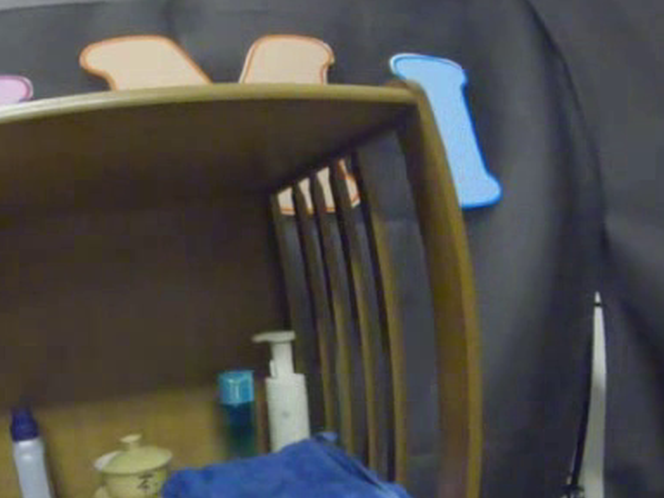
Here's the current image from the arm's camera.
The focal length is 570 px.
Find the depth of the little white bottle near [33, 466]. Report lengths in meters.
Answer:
Roughly 0.460m.
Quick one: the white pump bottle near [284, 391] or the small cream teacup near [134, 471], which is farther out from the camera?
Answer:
The white pump bottle.
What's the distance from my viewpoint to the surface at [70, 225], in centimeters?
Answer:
Roughly 61.7cm.
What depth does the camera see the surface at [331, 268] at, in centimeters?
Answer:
Roughly 56.6cm.
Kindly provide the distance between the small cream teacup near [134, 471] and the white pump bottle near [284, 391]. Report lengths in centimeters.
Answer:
Roughly 19.0cm.
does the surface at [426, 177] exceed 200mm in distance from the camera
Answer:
Yep.
